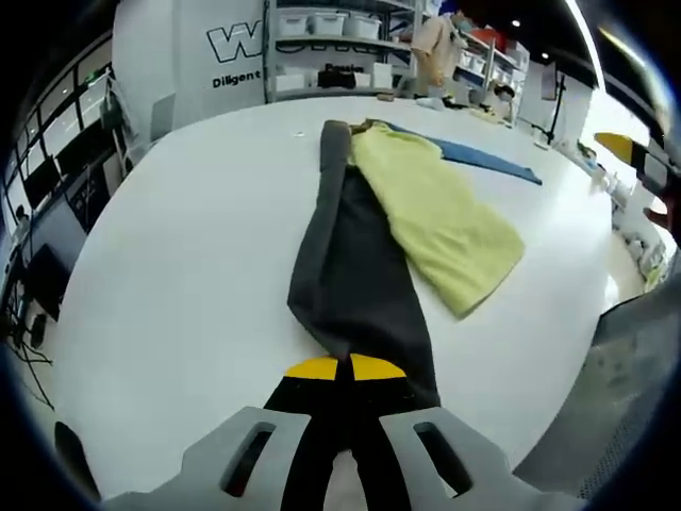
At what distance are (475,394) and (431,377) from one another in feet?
0.124

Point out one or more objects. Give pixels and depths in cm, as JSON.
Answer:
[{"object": "blue template sheet", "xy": [484, 158], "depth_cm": 40.8}, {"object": "yellow cloth", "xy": [442, 213], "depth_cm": 22.1}, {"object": "white table", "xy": [181, 245], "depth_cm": 19.5}, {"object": "long dark grey garment", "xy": [356, 266], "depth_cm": 16.7}]

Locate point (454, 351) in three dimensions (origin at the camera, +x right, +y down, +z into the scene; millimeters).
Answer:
(76, 67, 135)

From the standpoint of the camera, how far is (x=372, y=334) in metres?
0.126

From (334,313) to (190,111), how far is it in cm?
267.2

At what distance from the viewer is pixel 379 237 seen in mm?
196

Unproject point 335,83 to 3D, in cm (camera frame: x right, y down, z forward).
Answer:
(-9.2, -157.7, 163.6)

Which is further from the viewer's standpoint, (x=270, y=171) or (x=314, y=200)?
(x=270, y=171)

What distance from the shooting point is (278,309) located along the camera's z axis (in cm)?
15.5

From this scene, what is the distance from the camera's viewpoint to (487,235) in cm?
20.9

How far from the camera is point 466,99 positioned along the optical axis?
1183 mm

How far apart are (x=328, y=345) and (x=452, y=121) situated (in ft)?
2.915

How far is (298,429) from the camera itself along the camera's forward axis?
0.162ft

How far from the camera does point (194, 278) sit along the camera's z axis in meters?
0.168

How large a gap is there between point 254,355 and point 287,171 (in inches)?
9.85

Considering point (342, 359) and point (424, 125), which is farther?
point (424, 125)

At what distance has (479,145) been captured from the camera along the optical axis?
485 millimetres

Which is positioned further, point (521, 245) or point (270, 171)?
point (270, 171)
